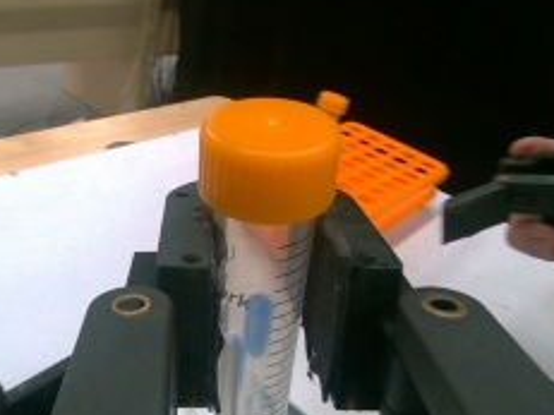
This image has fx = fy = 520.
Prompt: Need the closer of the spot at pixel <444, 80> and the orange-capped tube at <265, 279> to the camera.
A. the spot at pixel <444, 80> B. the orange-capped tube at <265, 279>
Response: B

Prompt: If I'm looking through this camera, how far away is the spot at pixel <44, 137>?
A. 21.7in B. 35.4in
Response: A

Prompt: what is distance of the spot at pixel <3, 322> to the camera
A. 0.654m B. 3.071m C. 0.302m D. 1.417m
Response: C

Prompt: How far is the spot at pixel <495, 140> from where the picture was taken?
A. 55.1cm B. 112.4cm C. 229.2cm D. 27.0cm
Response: B

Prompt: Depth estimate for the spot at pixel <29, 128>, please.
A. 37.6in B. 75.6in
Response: B

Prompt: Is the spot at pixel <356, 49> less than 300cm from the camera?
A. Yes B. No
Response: A

